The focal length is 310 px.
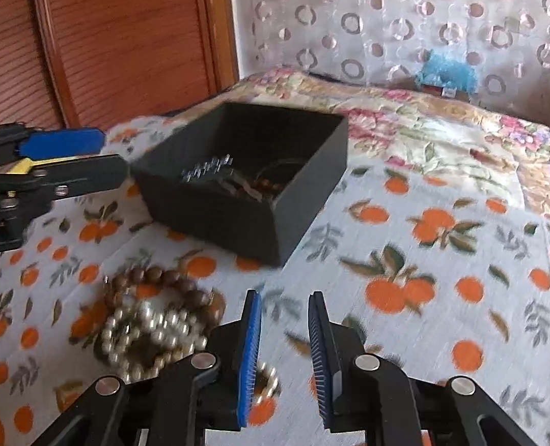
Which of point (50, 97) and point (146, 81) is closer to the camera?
point (50, 97)

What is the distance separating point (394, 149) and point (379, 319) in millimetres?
784

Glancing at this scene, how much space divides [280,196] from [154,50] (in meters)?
1.107

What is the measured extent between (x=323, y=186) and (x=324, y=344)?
157 millimetres

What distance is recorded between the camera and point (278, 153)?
0.284 metres

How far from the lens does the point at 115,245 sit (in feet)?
0.770

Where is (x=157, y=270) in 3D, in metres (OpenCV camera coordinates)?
(-0.078, 0.031, 0.197)

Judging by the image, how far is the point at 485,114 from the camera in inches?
39.42

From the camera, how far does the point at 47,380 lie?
0.146 metres

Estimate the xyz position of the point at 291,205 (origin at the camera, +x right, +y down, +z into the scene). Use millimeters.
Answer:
(10, -10, 185)

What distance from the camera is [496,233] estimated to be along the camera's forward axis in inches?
7.95

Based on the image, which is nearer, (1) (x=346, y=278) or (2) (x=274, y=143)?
(1) (x=346, y=278)

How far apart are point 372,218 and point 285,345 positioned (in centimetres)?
11.8

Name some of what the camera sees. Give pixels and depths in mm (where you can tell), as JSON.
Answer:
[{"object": "brown wooden bead bracelet", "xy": [164, 278]}, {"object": "black open box", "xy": [312, 167], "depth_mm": 197}, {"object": "orange-print cloth", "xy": [465, 289], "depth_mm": 172}, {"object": "jewelled hair comb", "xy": [210, 167], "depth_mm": 266}, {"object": "pearl strand", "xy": [149, 329]}, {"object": "wooden wardrobe", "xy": [83, 9], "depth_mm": 651}]

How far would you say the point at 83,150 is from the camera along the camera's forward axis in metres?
0.175

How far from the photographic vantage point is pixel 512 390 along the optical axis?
0.116 m

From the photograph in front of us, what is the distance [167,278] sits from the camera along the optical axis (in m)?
0.193

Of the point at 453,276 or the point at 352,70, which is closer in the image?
the point at 453,276
